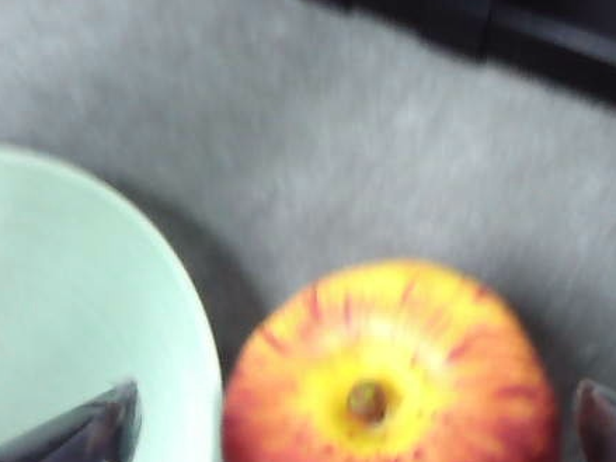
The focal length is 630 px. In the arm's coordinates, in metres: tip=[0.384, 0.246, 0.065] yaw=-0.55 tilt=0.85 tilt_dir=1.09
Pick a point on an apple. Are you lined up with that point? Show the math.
Apple: pixel (387, 427)
Going straight down, the gripper lands at: (362, 399)
Offset right in the picture ~ 0.005 m
Offset up in the picture ~ -0.010 m
Picture right, in the arm's axes = (cos(yaw), sin(yaw)) = (cos(-0.55), sin(-0.55)) = (0.853, -0.523)
Picture up, in the arm's axes = (-sin(yaw), cos(yaw)) = (0.523, 0.853)
Move = offset right * picture right + offset up * picture up = 0.005 * (0.853, -0.523) + (-0.010) * (0.523, 0.853) = (-0.001, -0.011) m
Target = tip + move = (0.384, 0.246) + (-0.001, -0.011) = (0.383, 0.235) m
Length of the move = sqrt((-0.001)**2 + (-0.011)**2) = 0.011 m
Lined up (within 0.02 m)? 0.011 < 0.02, so yes
